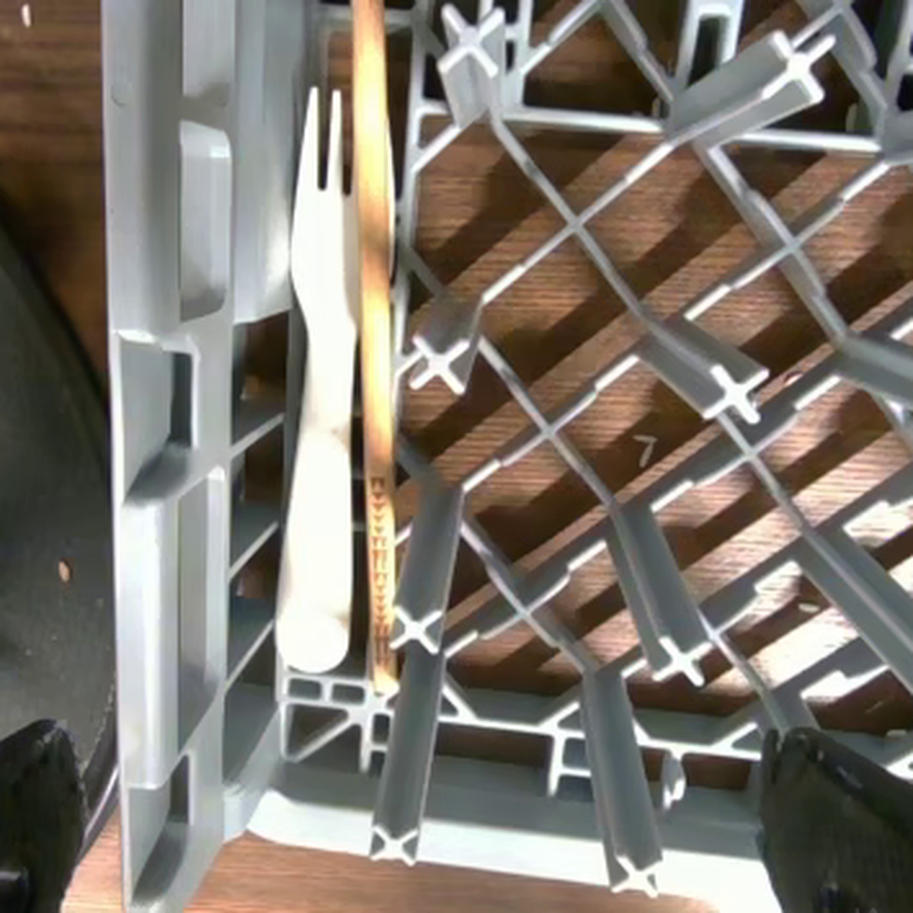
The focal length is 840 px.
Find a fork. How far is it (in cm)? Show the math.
Position in the image: (313, 594)
Endpoints: (311, 672), (335, 94)
Span in the image = sqrt((335 - 311)**2 + (672 - 94)**2) = 578 px
True span ~ 16.4 cm
Depth = focal length * true span / span in the image = 840 * 16.4 / 578 = 23.8 cm
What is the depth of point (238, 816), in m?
0.236
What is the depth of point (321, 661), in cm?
25.8
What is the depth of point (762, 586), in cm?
24.1
